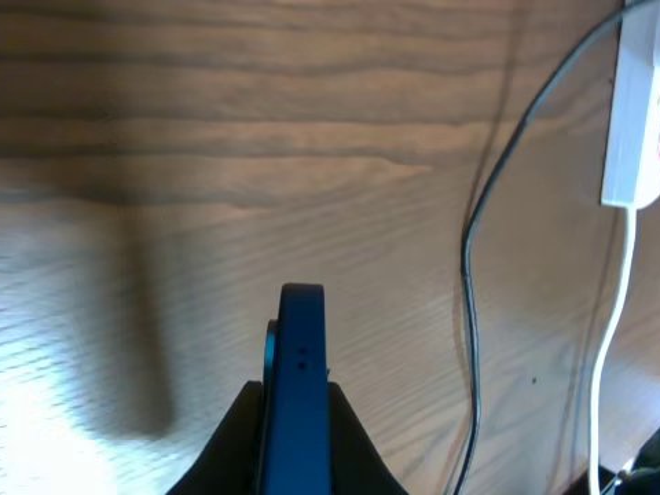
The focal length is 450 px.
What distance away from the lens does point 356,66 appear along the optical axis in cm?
19.5

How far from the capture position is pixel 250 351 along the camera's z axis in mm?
194

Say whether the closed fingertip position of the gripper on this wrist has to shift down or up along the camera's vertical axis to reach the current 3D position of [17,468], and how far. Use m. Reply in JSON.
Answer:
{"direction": "down", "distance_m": 0.042}

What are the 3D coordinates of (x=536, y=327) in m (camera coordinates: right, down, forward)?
(0.160, 0.063, 0.358)

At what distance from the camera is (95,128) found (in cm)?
13.6

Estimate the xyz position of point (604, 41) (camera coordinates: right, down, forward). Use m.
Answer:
(0.190, -0.143, 0.324)

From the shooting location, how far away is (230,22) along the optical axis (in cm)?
15.6

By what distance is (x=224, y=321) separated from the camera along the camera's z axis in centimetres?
18.2

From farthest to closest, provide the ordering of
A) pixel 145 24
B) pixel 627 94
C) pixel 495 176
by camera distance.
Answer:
pixel 627 94
pixel 495 176
pixel 145 24

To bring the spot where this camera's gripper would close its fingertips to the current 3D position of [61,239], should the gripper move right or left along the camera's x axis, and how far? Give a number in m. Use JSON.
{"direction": "left", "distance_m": 0.078}

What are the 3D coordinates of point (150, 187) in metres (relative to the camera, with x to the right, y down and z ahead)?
(-0.063, -0.021, 0.151)

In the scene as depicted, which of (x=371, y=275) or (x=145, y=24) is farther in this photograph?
(x=371, y=275)

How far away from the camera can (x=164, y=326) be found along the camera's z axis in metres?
0.166

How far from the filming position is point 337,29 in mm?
185

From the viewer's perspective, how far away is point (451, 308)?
0.925ft

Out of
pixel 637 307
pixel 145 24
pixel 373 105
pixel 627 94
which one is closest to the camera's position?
pixel 145 24

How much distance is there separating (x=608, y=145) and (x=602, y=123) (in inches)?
0.69

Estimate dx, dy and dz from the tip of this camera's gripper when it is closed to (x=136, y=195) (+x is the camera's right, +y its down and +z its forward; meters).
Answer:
(-0.058, -0.052, 0.054)

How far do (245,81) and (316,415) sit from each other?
0.135 meters

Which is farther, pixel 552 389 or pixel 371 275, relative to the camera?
pixel 552 389

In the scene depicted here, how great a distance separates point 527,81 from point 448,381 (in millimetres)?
193

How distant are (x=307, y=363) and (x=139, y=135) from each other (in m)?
0.111

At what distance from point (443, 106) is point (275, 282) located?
127 mm

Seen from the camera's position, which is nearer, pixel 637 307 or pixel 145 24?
pixel 145 24

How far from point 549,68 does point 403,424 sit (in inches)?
9.43

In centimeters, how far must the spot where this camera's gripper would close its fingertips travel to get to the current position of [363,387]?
16.0

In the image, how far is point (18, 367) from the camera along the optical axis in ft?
0.450
